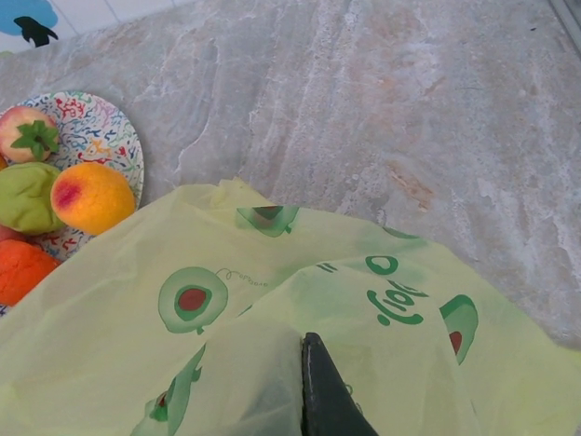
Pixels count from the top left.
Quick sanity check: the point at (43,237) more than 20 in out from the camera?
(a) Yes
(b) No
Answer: b
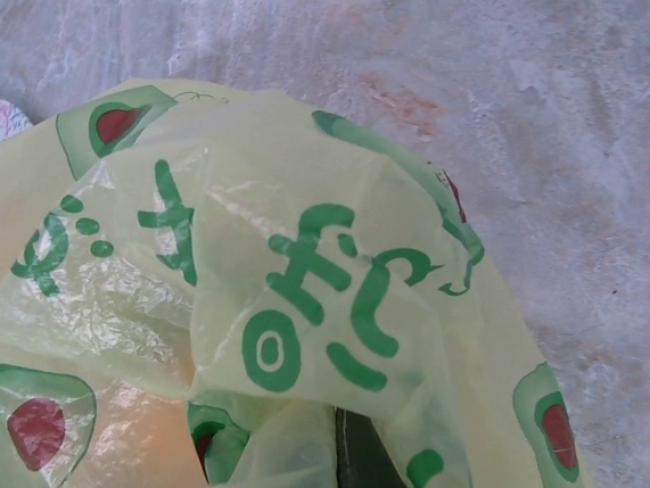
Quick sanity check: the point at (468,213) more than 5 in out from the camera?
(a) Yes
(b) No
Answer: a
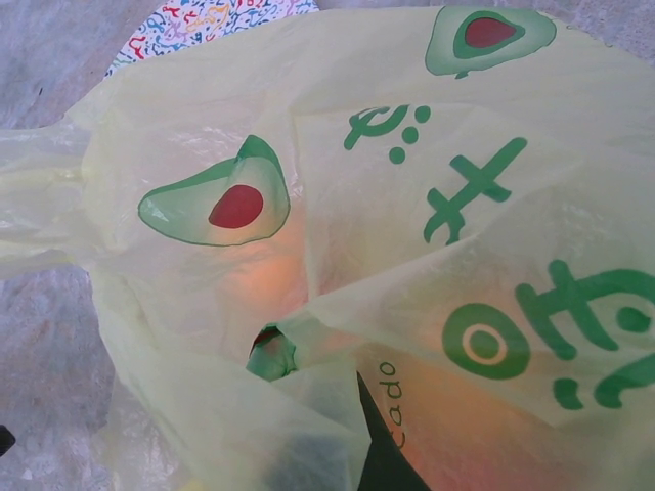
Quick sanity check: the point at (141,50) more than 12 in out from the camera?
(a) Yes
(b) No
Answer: a
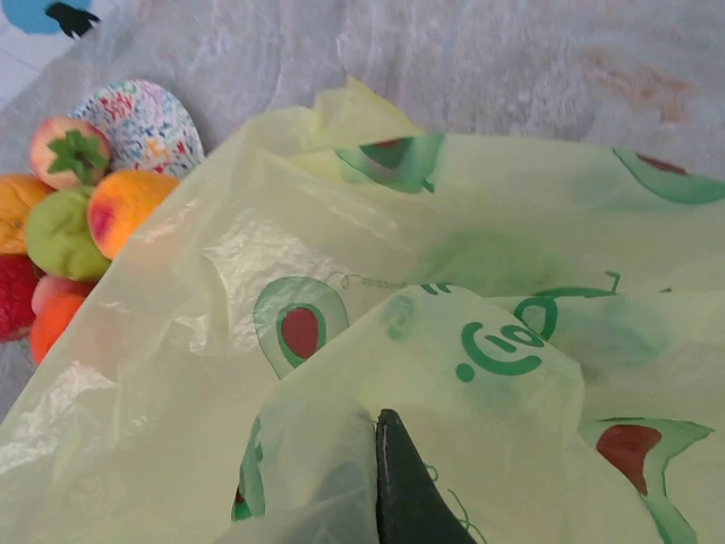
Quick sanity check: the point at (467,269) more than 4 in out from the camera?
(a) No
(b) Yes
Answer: b
